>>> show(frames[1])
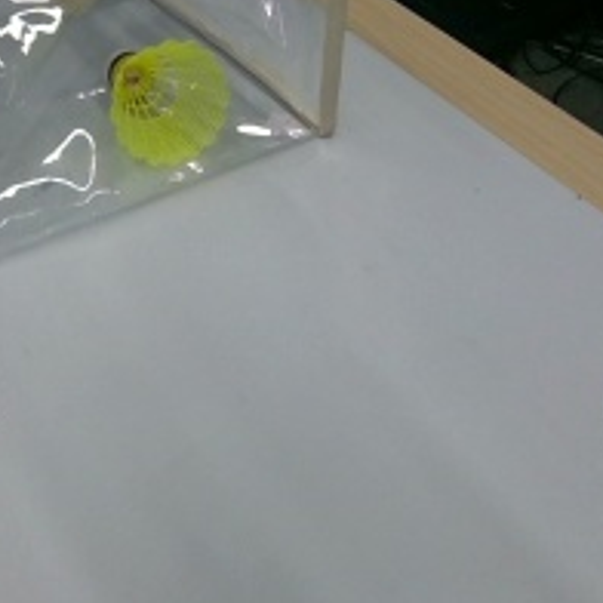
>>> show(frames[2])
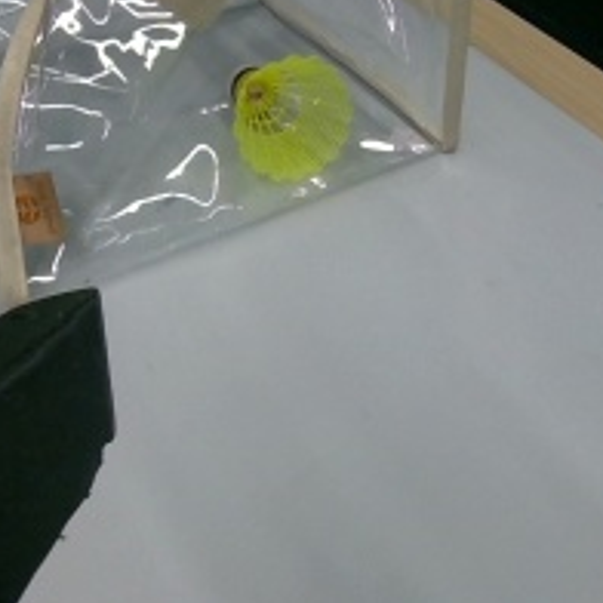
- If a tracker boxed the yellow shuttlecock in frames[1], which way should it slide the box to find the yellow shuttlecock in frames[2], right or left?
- right
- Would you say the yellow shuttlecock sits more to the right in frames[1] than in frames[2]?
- no
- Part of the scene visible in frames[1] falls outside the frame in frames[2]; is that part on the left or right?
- right
